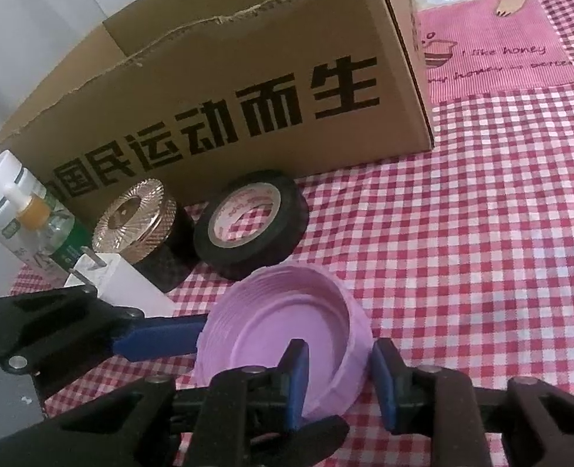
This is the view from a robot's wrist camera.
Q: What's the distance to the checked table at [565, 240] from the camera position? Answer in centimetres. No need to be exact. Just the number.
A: 16
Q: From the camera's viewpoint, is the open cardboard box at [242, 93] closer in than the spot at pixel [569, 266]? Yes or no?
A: no
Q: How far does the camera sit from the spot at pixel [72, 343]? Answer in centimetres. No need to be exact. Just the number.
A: 14
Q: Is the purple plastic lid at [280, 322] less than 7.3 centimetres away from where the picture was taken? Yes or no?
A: no
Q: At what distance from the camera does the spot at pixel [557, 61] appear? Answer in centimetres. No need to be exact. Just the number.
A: 22
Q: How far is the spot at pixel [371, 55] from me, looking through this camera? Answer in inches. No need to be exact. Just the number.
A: 7
